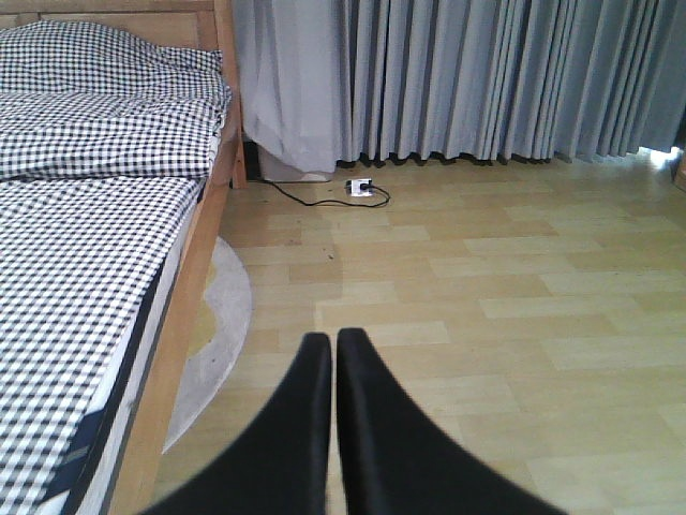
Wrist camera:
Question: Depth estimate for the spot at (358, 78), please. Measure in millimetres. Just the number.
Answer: 2365

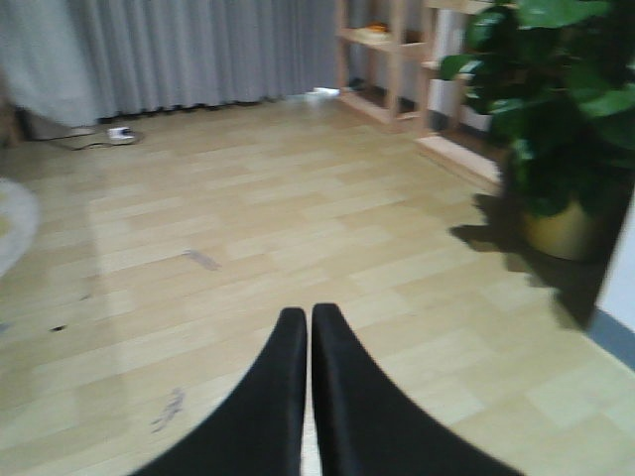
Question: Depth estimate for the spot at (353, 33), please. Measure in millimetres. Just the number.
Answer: 3014

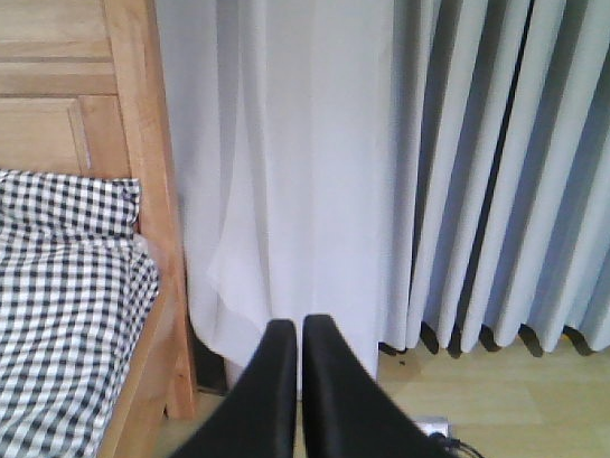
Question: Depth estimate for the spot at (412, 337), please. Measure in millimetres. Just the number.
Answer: 1389

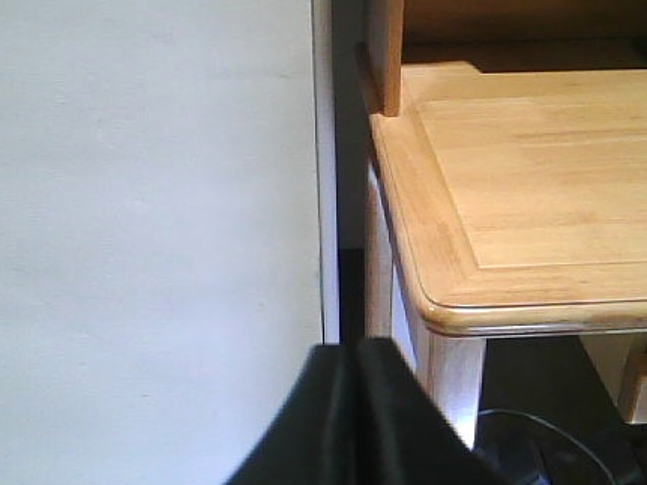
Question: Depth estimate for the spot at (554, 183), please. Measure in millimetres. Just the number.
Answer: 578

